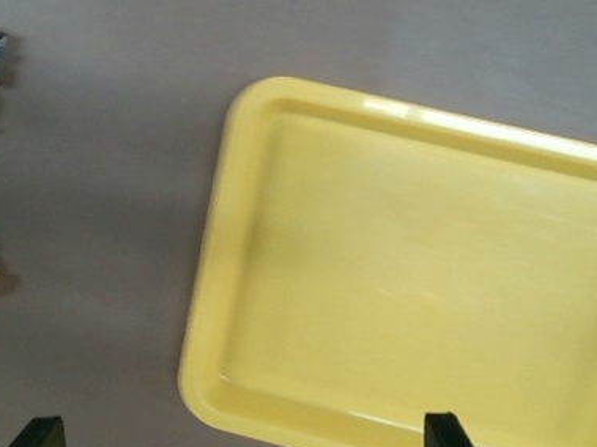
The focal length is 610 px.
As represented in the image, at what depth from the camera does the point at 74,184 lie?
463mm

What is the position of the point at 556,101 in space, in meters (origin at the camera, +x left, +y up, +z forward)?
(-0.177, 0.084, 0.417)

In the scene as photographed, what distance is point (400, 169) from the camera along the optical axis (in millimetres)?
437

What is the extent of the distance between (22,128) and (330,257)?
25.4 centimetres

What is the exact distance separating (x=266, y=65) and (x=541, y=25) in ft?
0.62

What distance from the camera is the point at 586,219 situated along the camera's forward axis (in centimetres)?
43.2

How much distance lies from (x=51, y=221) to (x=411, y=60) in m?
0.30

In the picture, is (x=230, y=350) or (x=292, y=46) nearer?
(x=292, y=46)

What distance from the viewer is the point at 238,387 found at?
481 millimetres

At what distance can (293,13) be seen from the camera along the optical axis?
42.2 centimetres

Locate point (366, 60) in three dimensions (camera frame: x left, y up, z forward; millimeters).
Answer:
(-47, 114, 424)

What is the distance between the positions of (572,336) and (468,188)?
0.13 meters

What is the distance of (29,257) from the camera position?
47.8cm

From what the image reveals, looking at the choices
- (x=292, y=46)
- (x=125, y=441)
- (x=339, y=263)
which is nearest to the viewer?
(x=292, y=46)

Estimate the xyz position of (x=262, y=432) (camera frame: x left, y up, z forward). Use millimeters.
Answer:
(27, -155, 456)

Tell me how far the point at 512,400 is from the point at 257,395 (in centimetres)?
19.3

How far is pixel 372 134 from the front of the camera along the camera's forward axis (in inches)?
17.12

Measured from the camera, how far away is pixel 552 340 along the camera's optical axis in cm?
45.2

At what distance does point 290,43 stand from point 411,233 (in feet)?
0.53

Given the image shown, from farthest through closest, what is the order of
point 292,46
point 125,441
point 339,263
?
point 125,441, point 339,263, point 292,46

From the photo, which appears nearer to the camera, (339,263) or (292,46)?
(292,46)

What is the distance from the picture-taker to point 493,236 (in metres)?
0.44

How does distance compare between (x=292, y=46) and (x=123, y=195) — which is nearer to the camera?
(x=292, y=46)
